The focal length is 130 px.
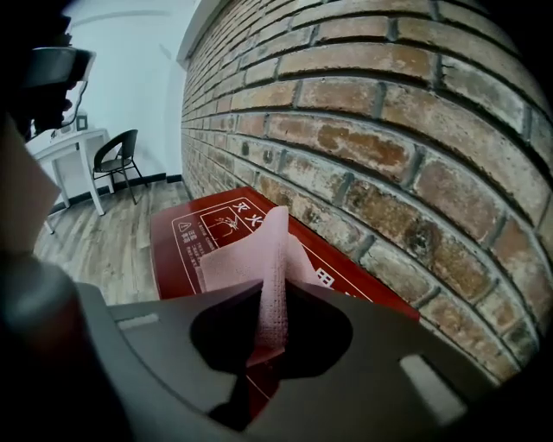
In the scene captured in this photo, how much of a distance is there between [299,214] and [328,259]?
97mm

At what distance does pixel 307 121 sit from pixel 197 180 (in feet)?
2.700

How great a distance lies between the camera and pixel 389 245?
12.7cm

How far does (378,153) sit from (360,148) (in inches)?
0.81

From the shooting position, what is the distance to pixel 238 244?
130 mm

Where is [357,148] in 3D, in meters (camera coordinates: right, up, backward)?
(0.096, 0.080, -0.129)

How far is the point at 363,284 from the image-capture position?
12.1cm

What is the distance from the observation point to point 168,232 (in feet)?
0.462

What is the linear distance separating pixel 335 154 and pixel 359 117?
54 mm

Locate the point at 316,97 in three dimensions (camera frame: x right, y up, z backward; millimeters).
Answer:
(57, 166, -140)

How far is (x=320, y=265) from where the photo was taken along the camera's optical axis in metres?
0.137

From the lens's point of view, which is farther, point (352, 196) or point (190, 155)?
point (190, 155)

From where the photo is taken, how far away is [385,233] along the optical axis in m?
0.128

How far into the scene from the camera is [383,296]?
0.109m

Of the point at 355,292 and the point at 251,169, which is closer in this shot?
the point at 355,292

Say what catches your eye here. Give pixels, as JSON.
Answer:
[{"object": "chair", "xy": [117, 160]}]

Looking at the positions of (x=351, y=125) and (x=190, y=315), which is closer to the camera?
(x=190, y=315)

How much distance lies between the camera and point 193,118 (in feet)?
2.062
